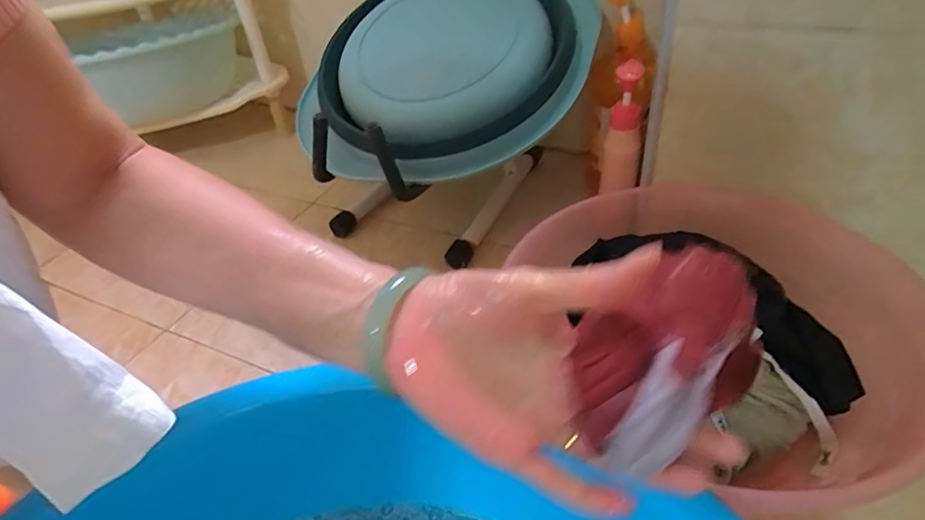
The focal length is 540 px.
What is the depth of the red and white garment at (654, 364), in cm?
24.9
